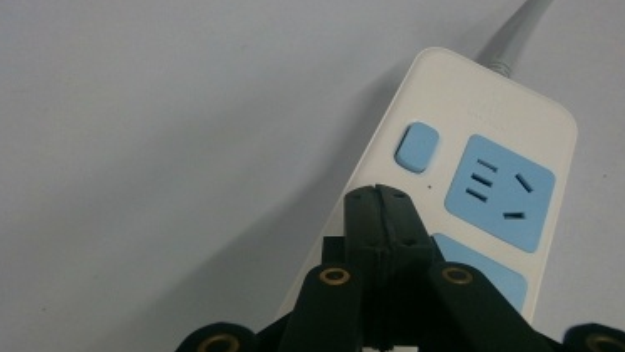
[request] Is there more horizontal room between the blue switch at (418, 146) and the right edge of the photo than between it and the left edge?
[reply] no
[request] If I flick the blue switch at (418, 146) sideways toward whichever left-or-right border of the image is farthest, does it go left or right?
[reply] left
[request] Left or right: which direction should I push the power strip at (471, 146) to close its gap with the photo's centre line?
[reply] left
